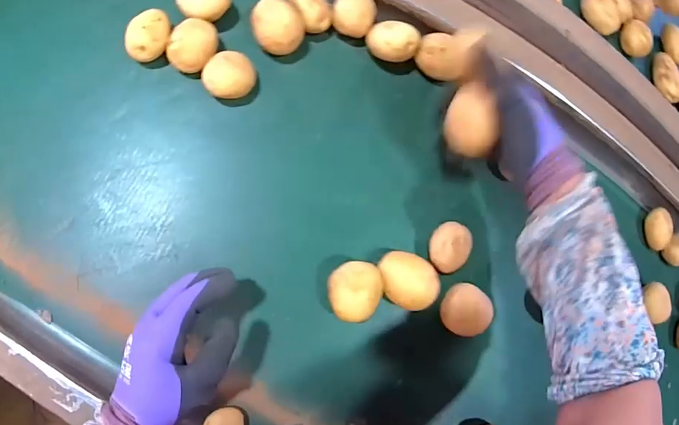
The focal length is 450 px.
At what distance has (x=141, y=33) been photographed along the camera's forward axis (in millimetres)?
408

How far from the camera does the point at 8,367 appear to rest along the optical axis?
33.4 centimetres

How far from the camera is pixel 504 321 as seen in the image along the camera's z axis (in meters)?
0.485

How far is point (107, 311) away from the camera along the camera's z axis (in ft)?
1.347

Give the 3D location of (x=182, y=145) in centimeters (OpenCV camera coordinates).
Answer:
(-16.2, -7.1, 44.5)

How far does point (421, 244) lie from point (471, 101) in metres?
0.165

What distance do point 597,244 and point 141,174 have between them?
0.430m

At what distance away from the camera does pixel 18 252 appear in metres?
0.395

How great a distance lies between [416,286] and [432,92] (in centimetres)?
21.8

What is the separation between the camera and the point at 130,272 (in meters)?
0.421

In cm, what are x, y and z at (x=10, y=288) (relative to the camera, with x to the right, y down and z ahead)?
(-34.9, 8.7, 38.8)

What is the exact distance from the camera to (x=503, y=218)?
50.7 centimetres

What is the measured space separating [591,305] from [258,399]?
0.321m

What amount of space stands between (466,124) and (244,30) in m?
0.264

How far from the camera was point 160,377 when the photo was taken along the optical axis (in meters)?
0.297

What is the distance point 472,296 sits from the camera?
0.442 meters

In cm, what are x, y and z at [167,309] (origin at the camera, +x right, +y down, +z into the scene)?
(-12.7, 7.4, 31.7)
